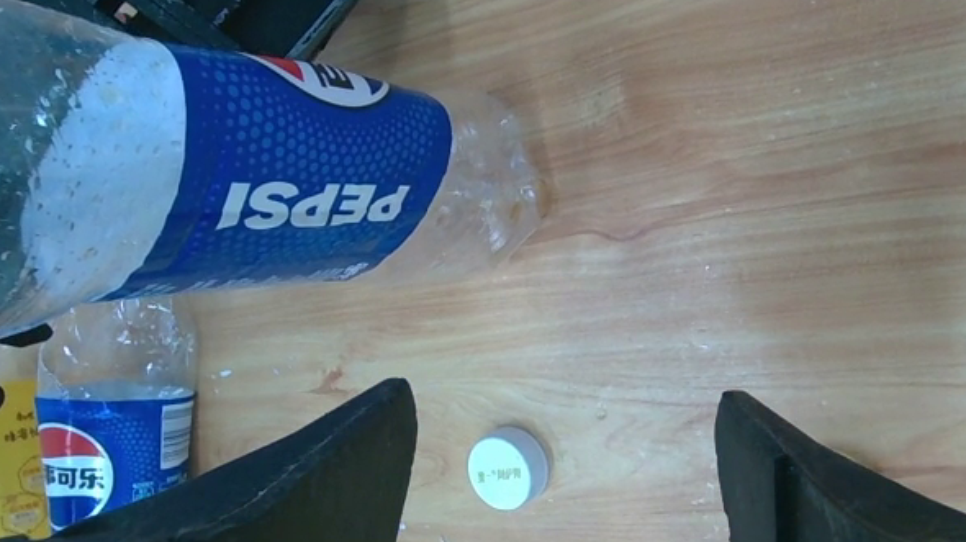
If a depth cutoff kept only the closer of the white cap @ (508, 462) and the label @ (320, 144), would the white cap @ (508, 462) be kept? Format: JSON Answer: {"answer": "no"}
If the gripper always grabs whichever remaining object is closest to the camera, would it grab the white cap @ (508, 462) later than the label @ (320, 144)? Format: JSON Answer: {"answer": "yes"}
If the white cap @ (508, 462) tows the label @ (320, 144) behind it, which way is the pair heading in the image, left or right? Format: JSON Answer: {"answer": "right"}
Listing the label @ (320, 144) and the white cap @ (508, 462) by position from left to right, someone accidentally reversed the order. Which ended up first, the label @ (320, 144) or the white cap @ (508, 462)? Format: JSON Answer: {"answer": "the white cap"}
